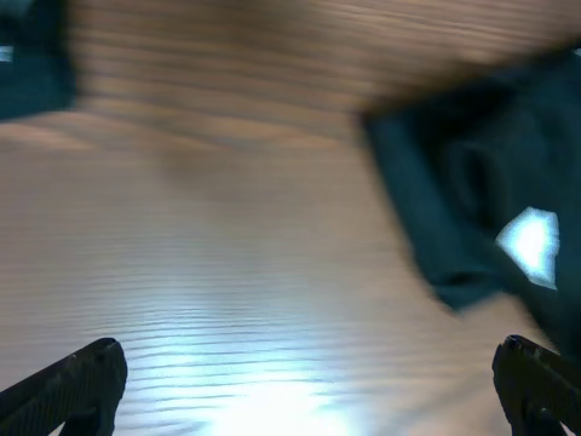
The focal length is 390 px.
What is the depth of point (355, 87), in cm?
27.7
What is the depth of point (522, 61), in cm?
31.0
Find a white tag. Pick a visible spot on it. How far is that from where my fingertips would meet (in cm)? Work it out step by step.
Where the fingertips would meet: pixel (308, 357), depth ~ 9.5 cm
White tag: pixel (528, 237), depth ~ 30.7 cm
Ahead = object depth - fingertip depth = 30.7 - 9.5 = 21.2 cm
Right of the fingertips ~ 17.0 cm
Down from the fingertips ~ -1.9 cm
Straight-line distance = sqrt(ahead**2 + right**2 + down**2) = sqrt(21.2**2 + 17.0**2 + (-1.9)**2) = 27.2 cm
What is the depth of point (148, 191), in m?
0.25
